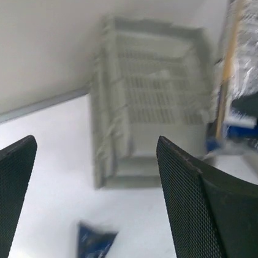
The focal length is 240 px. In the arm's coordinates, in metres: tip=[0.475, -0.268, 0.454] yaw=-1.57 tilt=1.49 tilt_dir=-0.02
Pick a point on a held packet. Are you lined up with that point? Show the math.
Held packet: at (249, 49)
Where the gripper would land, going straight down: (54, 236)
Offset right in the image ≈ 0.203 m
Offset up in the image ≈ 0.173 m
Image right, in the arm's axes = (cos(yaw), sin(yaw)) = (cos(-1.57), sin(-1.57)) = (0.001, -1.000)
Image up, in the arm's axes = (-sin(yaw), cos(yaw)) = (1.000, 0.001)
Move = offset right × image right + offset up × image up = 0.203 × (0.001, -1.000) + 0.173 × (1.000, 0.001) = (0.173, -0.203) m
Target = tip + move = (0.475, -0.268) + (0.173, -0.203) = (0.648, -0.471) m
Length of the move = √(0.173² + (-0.203)²) = 0.267 m
Lined up (within 0.02 m)? 0.267 ≥ 0.02, so no
